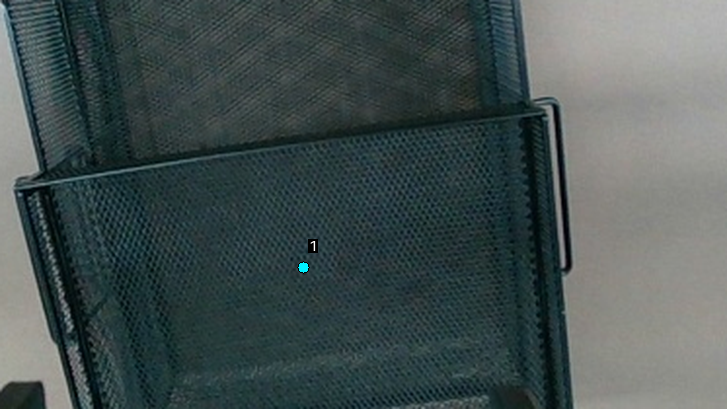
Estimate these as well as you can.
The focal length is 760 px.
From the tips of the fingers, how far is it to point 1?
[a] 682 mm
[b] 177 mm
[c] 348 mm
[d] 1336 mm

[c] 348 mm

